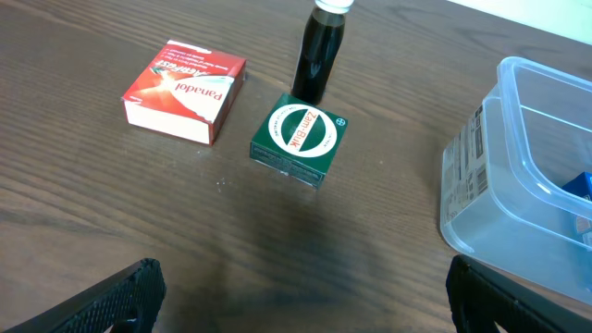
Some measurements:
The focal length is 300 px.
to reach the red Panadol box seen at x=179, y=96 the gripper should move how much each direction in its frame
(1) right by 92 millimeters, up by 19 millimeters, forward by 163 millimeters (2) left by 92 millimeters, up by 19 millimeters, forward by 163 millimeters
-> (2)
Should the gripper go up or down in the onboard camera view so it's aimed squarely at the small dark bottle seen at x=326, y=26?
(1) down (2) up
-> (2)
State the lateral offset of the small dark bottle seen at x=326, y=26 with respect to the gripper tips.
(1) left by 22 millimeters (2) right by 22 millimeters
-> (2)
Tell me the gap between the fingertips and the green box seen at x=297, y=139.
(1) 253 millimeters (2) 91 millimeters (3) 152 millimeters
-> (3)
